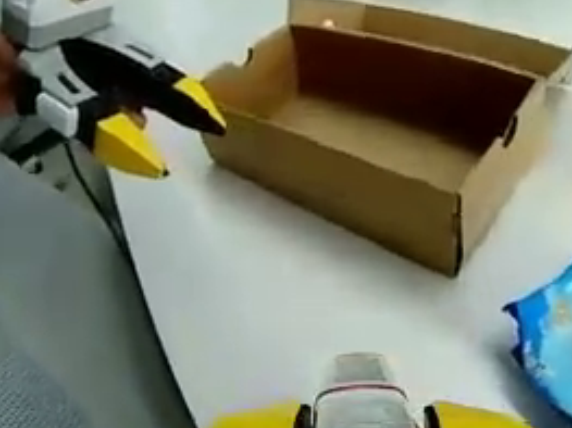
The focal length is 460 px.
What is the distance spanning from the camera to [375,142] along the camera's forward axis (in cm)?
44.1

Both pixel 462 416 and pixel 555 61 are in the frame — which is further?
pixel 555 61

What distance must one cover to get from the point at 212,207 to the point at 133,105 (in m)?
0.155

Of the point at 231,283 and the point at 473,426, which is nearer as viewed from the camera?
the point at 473,426

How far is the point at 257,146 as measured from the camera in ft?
1.303

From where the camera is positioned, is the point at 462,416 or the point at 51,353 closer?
the point at 462,416

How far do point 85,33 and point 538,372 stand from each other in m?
0.364

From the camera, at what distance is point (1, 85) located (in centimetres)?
27.5

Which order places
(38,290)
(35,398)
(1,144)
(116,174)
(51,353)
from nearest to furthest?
(35,398)
(51,353)
(38,290)
(116,174)
(1,144)

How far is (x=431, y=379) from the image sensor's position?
0.272 m

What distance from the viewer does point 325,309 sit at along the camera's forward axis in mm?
331

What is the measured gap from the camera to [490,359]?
0.878ft

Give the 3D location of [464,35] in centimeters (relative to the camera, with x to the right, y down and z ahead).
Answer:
(20.9, -21.8, 49.4)

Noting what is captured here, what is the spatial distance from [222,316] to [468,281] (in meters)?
0.189

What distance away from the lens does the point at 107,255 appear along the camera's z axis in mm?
425

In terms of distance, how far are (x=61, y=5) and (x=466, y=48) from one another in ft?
1.467

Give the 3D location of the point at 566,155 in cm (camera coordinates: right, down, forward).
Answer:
(25.9, -5.5, 36.8)

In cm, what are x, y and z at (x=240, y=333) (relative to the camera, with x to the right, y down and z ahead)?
(-3.6, 8.9, 33.6)

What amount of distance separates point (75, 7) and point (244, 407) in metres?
0.288

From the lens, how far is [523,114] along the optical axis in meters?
0.296

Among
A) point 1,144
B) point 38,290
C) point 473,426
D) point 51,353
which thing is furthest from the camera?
point 1,144

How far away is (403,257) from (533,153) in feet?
0.508

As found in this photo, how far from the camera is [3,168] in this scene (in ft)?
1.182
